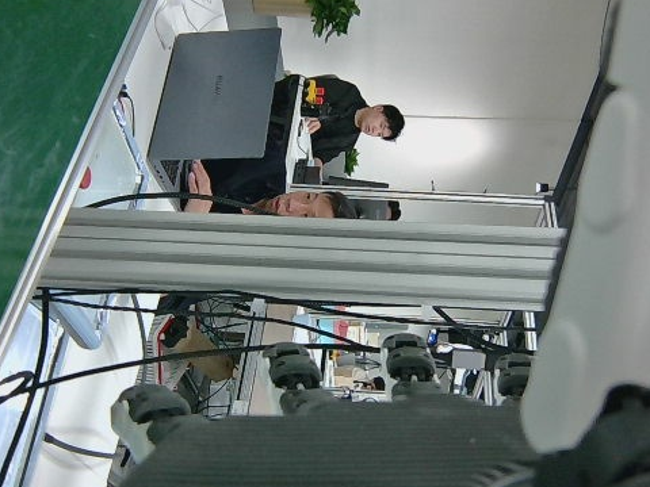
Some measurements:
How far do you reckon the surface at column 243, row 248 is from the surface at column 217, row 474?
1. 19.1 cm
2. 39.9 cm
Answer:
2. 39.9 cm
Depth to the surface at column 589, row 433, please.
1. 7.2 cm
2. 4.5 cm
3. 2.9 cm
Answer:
1. 7.2 cm
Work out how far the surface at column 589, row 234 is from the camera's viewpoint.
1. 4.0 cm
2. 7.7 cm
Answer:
2. 7.7 cm
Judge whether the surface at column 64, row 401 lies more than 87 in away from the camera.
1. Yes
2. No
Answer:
2. No
